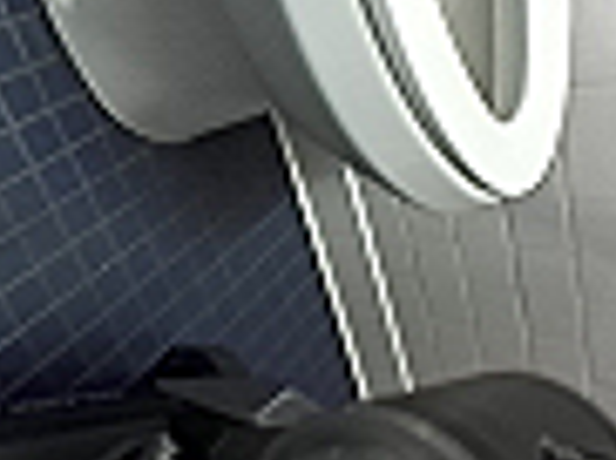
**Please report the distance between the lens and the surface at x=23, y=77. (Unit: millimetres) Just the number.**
655

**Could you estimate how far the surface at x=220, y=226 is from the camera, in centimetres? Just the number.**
90.5

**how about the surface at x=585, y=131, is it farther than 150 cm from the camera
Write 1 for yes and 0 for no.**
0

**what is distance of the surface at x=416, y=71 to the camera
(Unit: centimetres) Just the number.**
42.1

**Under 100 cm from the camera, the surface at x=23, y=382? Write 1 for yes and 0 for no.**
1

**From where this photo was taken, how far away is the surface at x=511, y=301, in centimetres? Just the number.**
92.6

